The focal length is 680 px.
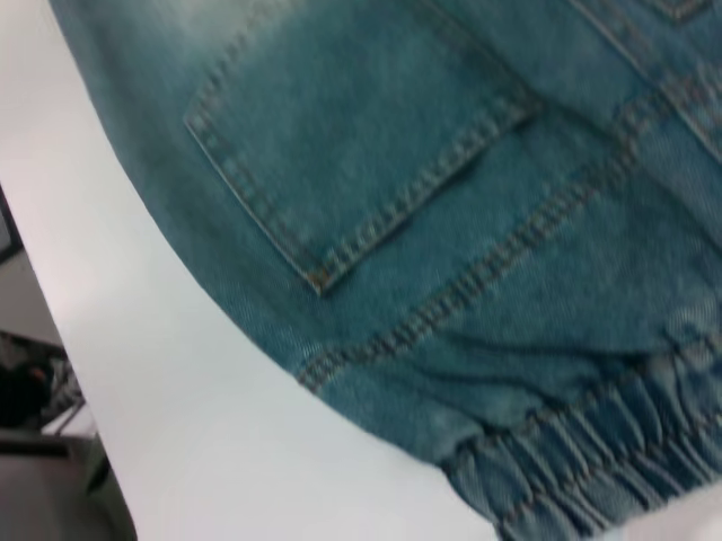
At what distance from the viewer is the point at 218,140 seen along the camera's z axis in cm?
31.6

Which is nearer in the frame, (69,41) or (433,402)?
(433,402)

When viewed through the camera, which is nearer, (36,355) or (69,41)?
(69,41)

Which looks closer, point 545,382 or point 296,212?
point 545,382

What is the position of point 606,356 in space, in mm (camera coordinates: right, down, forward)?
(83, 30, 241)

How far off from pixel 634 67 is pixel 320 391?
169 mm

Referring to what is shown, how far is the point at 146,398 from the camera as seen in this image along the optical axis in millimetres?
296

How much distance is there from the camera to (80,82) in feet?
1.19

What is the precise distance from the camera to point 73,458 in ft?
2.50

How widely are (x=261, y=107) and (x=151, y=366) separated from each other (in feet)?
0.41

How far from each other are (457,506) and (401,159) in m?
0.14

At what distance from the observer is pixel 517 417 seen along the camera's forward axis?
0.801 feet

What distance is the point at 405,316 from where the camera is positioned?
0.27 m

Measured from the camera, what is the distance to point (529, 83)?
271 mm

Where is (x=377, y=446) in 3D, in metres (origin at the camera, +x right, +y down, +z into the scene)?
(0.003, 0.066, 0.258)

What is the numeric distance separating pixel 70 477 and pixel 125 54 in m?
0.53

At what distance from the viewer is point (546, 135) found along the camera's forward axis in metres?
0.27

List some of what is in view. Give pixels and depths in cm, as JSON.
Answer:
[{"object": "waist", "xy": [586, 462], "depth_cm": 23.4}, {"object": "pocket", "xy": [362, 147], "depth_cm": 29.1}]
